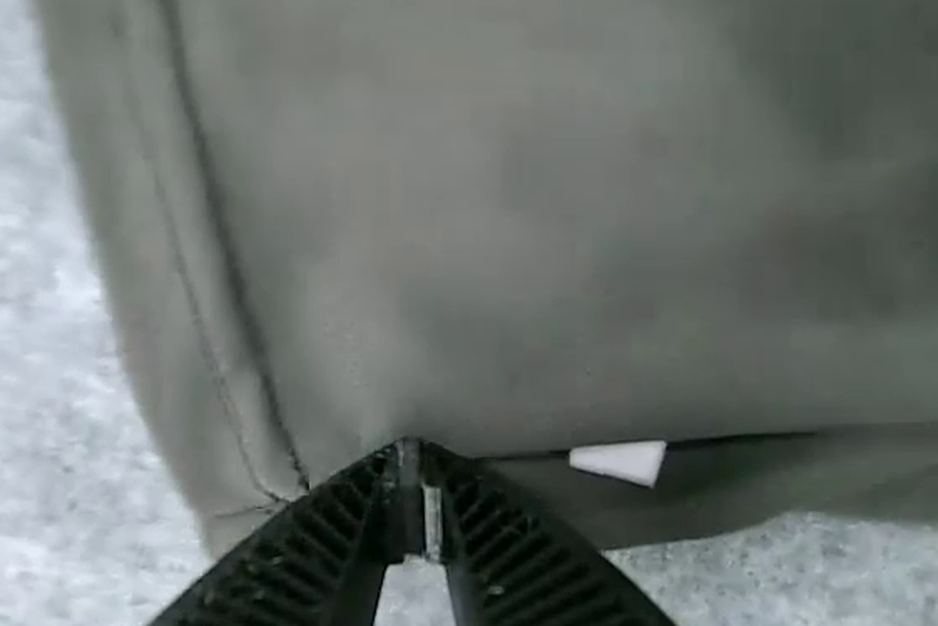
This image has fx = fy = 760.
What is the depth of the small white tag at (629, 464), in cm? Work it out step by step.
Real span: about 1.5 cm
Endpoints: (570, 464), (661, 464)
Span in pixels = 661 - 570 = 91 px
Distance = focal length * real span / span in pixels = 760 * 1.5 / 91 = 12.5 cm
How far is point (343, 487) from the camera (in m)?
0.112
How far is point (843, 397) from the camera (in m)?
0.118
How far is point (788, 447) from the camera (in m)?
0.122
